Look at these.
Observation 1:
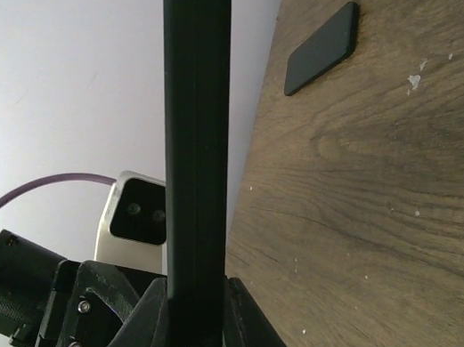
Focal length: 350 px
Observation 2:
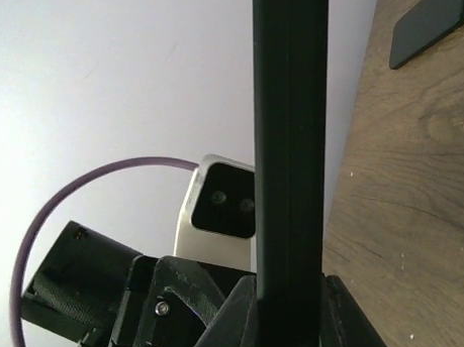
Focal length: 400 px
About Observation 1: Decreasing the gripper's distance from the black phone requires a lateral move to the right.
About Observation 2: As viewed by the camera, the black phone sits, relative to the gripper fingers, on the right.
